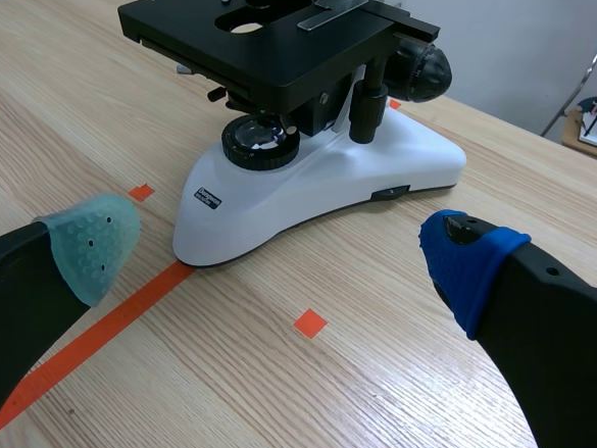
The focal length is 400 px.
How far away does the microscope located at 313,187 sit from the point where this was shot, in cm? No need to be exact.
About 34 centimeters from the camera.
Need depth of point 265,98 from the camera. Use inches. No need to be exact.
The camera is 8 inches from point 265,98.
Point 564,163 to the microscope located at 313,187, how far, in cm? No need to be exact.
Looks like 34 centimeters.
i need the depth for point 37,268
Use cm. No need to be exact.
Close to 9 centimeters.
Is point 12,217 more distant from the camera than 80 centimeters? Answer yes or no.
No
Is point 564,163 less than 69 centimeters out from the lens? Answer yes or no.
Yes
